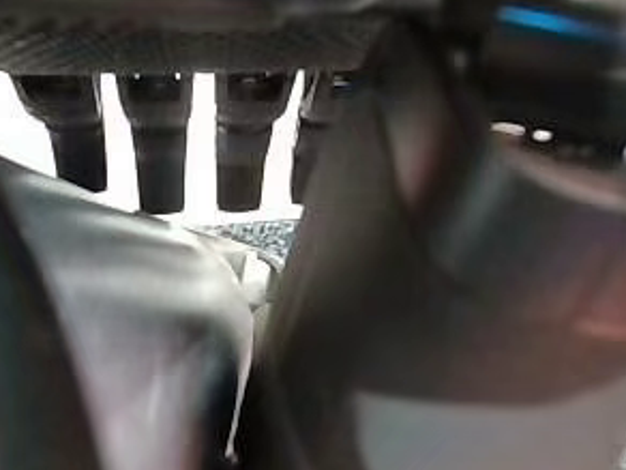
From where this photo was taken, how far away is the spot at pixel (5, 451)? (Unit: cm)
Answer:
The spot at pixel (5, 451) sits about 5.5 cm away.
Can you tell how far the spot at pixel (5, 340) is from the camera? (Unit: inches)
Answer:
It's roughly 2.2 in from the lens.
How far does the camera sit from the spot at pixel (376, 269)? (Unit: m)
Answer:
0.067 m, roughly.
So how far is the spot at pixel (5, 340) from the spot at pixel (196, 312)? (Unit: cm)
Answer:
About 3.1 cm.
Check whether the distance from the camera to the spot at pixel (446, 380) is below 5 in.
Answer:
yes
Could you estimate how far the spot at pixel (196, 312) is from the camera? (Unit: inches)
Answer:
Depth: 3.4 in.
